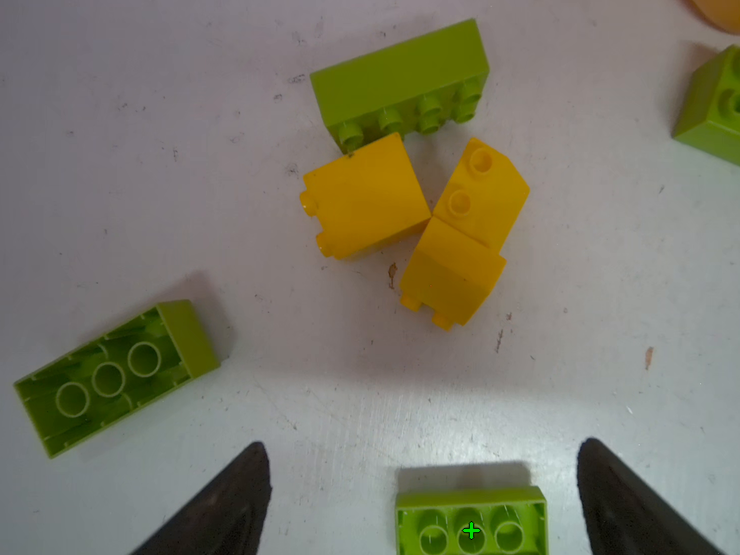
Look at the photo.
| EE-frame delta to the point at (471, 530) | 2.4 cm right, 7.3 cm down, 2.3 cm forward |
